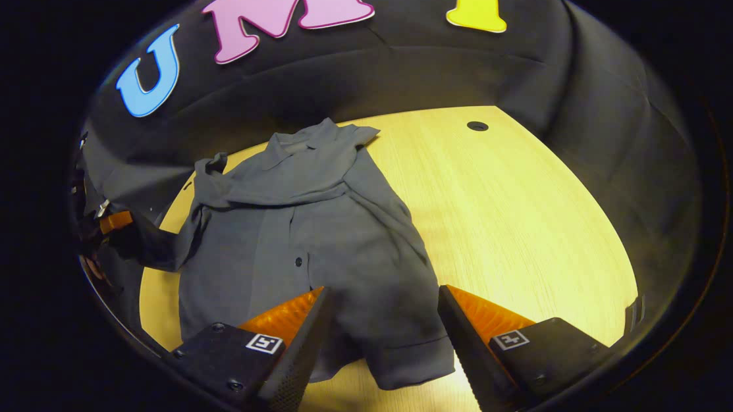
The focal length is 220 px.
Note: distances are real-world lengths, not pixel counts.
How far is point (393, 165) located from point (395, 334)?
32.6 cm

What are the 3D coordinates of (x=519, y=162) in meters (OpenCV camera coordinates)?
(0.299, -0.095, 0.325)

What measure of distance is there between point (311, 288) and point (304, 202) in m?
0.178

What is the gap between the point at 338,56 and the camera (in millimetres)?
347

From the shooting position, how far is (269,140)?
0.551m

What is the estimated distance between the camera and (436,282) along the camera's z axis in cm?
21.8

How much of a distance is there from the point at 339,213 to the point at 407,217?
113 mm

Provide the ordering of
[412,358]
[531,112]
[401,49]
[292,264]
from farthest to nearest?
[531,112] → [401,49] → [292,264] → [412,358]

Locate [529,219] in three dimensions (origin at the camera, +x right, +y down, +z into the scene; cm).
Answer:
(24.0, 2.5, 24.4)

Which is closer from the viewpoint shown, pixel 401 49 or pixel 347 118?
pixel 401 49

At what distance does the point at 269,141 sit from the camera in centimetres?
55.1

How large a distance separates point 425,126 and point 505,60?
0.335 m

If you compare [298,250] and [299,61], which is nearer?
[298,250]

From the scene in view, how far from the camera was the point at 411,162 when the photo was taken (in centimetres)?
39.2

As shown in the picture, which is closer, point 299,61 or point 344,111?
point 299,61

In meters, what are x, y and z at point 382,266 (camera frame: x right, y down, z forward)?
(0.019, 0.085, 0.250)

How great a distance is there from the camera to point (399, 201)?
0.287 metres

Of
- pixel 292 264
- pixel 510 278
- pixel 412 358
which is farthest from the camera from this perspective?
pixel 292 264

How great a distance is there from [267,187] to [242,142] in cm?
31.1

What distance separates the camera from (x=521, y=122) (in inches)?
19.66

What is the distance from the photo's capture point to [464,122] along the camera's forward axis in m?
0.463

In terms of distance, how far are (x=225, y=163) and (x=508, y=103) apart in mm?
826

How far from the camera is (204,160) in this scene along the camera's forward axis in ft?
1.110
